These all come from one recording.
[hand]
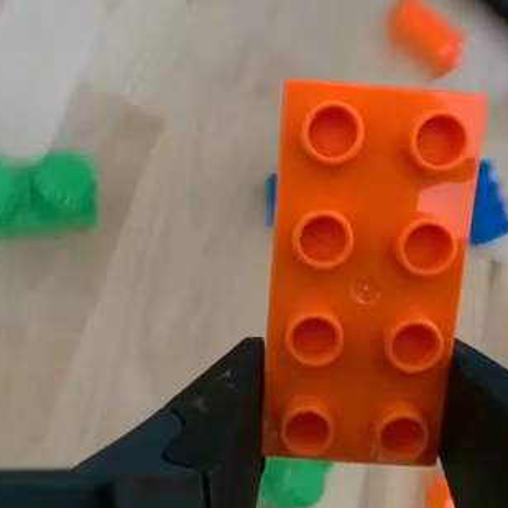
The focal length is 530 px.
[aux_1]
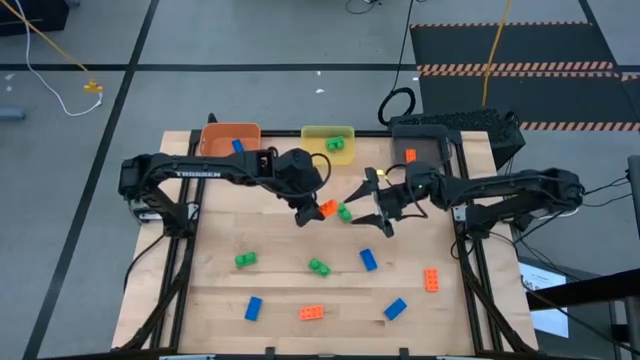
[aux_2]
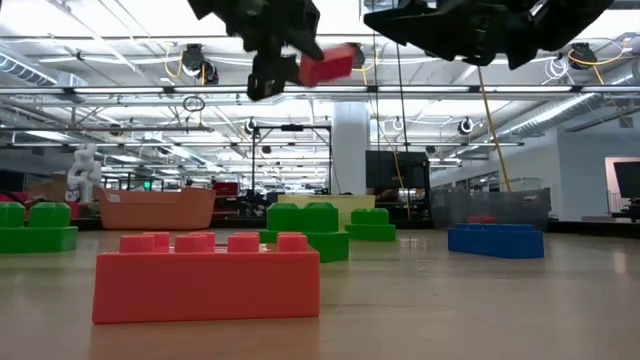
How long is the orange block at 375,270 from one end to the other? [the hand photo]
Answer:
Roughly 0.065 m.
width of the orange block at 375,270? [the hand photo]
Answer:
Roughly 0.032 m.
